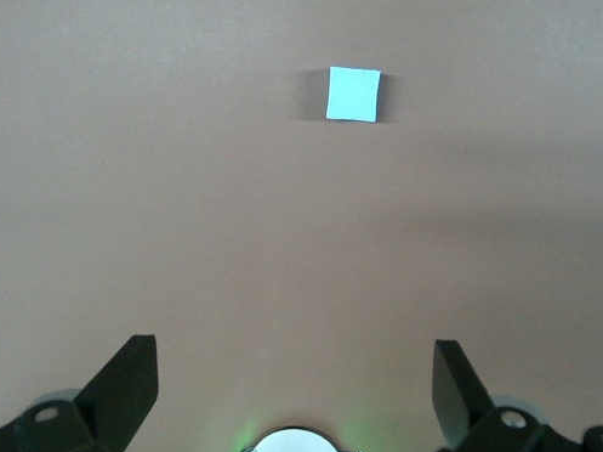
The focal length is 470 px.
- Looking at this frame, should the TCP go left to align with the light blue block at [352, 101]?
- Nope.
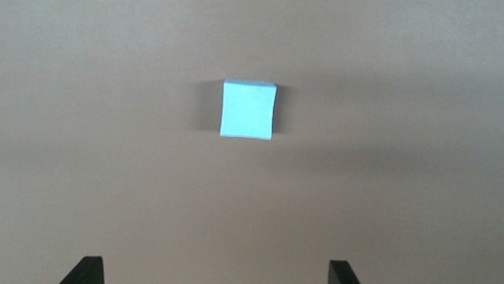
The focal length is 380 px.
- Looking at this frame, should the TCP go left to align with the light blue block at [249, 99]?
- Nope.
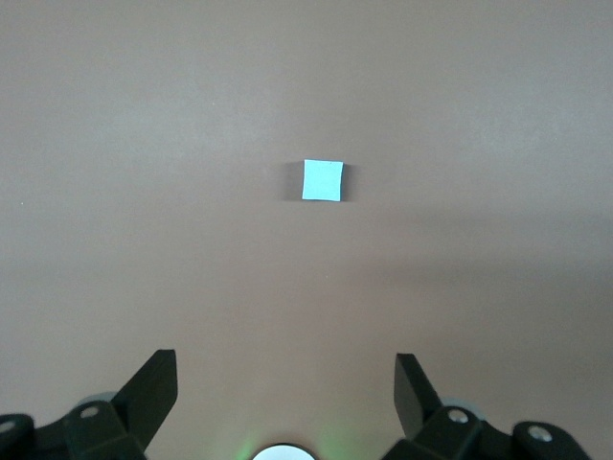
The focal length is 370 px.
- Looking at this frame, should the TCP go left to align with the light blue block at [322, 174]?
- Nope.
